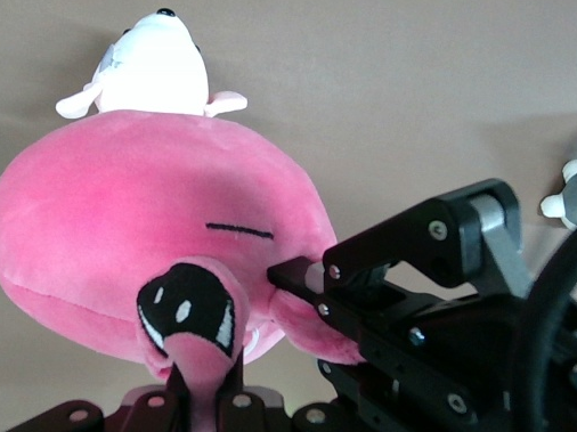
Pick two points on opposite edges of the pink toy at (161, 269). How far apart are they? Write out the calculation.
Physical span ≈ 13.8 cm
Edges: (53, 329), (314, 186)
Span in pixels = √((314 - 53)² + (329 - 186)²) = 298 px
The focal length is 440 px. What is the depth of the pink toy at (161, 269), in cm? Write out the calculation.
Depth = focal length · physical span / span in pixels = 440 · 13.8 / 298 = 20.4 cm
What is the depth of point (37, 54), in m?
0.48
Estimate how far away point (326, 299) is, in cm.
16.5
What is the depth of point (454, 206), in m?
0.13
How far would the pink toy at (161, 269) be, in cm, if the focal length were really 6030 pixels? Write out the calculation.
Depth = focal length · physical span / span in pixels = 6030 · 13.8 / 298 = 279.2 cm
